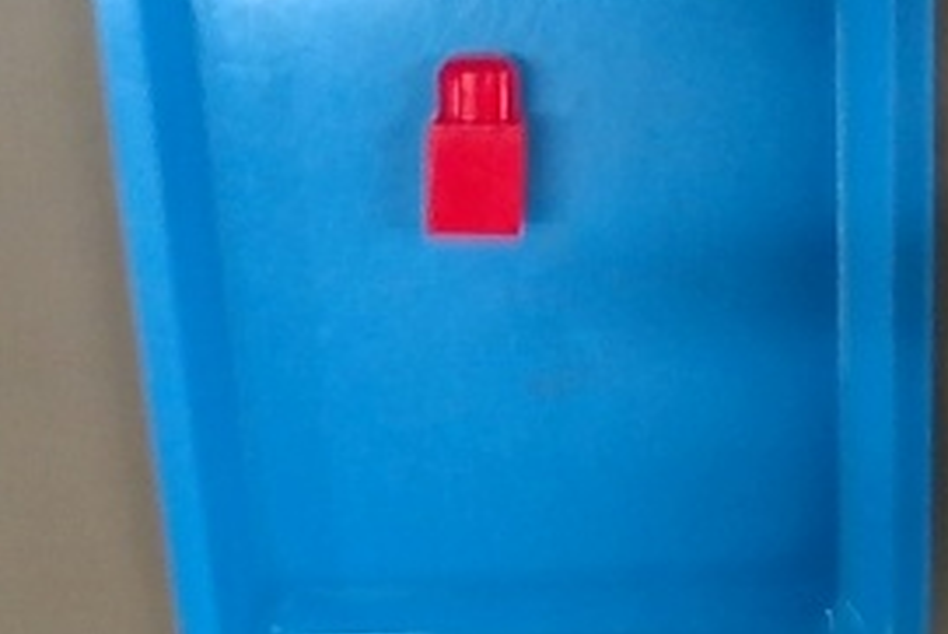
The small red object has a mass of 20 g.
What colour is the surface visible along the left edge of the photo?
The surface along the left edge is brownish grey.
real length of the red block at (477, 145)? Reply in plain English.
around 60 millimeters
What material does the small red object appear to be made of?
The small red object appears to be made of plastic.
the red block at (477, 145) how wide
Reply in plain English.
Roughly 33 millimeters.
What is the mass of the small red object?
The small red object has a mass of 20 g.
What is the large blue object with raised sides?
A blue tray
